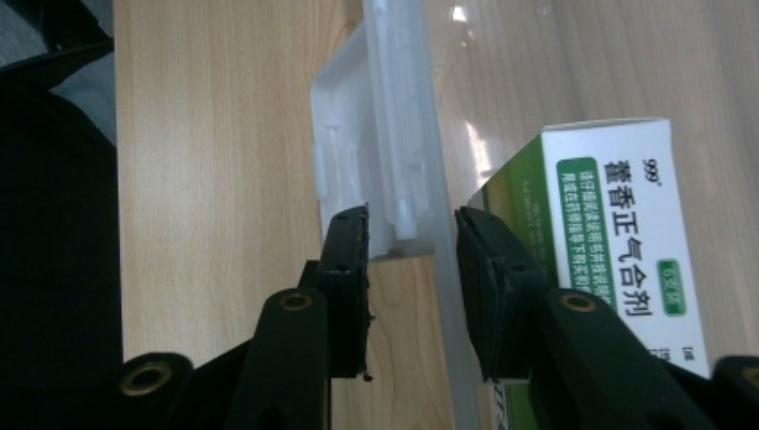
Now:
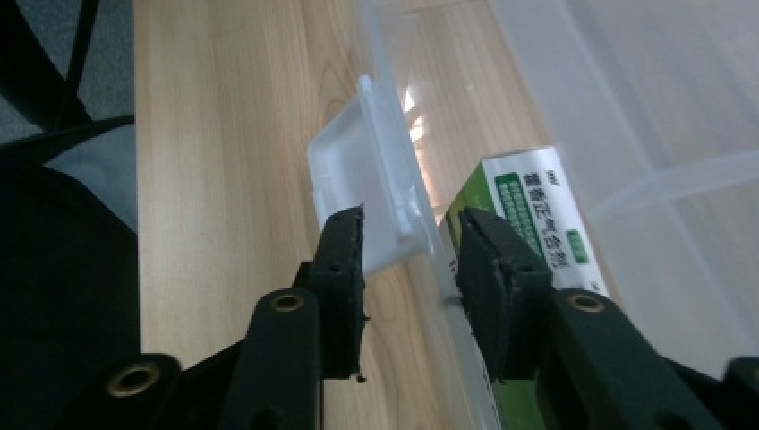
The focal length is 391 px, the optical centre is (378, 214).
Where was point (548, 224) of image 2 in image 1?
[631, 247]
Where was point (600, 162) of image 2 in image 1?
[705, 121]
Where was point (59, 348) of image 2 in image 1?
[55, 294]
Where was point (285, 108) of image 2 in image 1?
[289, 31]
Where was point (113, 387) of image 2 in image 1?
on the gripper
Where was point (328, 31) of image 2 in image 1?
out of view
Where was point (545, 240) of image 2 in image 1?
[620, 272]
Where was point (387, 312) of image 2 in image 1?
[396, 298]
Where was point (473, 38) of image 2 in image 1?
out of view
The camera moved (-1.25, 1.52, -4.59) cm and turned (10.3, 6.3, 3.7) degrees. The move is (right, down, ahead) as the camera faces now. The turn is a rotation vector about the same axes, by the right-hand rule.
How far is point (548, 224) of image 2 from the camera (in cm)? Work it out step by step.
In image 1: (631, 247)
Lens distortion: small
Corrected for the turn = (631, 247) rotated by (-10.3, -6.3, -3.7) degrees = (583, 301)
Disparity in y = 301 - 224 = 77 px
Pixels from centre = 301 - 214 = 87 px
Depth = (focal length × move down - pixels from centre × move ahead) / disparity = (391 × 1.52 - 87 × (-4.59)) / 77 = (594.32 - (-399.33)) / 77 = 993.65 / 77 = 12.9 cm
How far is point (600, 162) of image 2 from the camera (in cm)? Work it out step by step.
In image 1: (705, 121)
Lens distortion: small
Corrected for the turn = (705, 121) rotated by (-10.3, -6.3, -3.7) degrees = (626, 180)
Disparity in x = 626 - 600 = 26 px
Pixels from centre = 626 - 378 = 248 px
Depth = (focal length × move right - pixels from centre × move ahead) / disparity = (391 × (-1.25) - 248 × (-4.59)) / 26 = (-488.75 - (-1138.32)) / 26 = 649.57 / 26 = 25.0 cm
